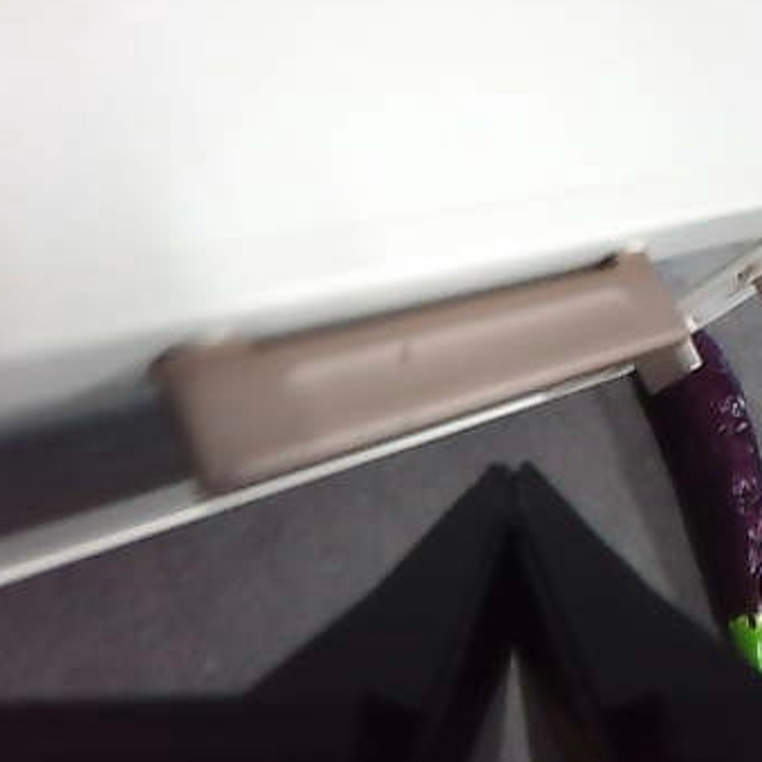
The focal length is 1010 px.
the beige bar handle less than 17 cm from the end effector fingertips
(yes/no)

yes

